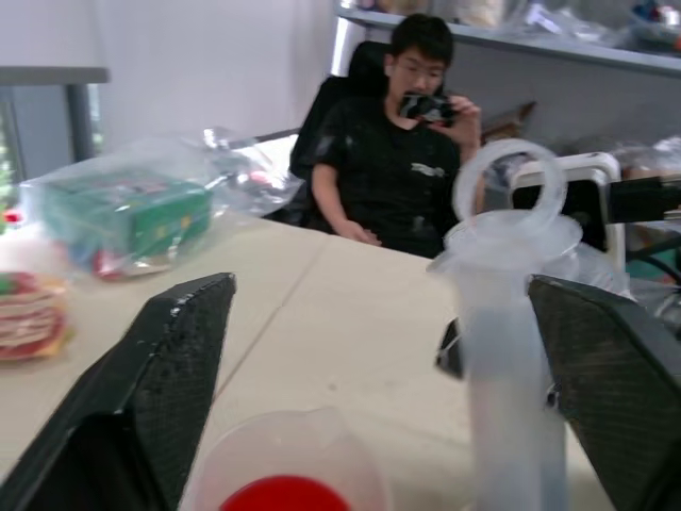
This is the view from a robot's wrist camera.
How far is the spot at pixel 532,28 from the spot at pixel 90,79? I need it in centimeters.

approximately 130.2 cm

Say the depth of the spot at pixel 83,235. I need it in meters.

approximately 0.477 m

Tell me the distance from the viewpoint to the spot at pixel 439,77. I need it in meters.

approximately 0.961 m

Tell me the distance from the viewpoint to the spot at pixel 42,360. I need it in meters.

approximately 0.363 m

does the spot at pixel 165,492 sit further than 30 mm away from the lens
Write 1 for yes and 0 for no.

1

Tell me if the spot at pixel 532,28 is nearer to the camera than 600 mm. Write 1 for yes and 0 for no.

0

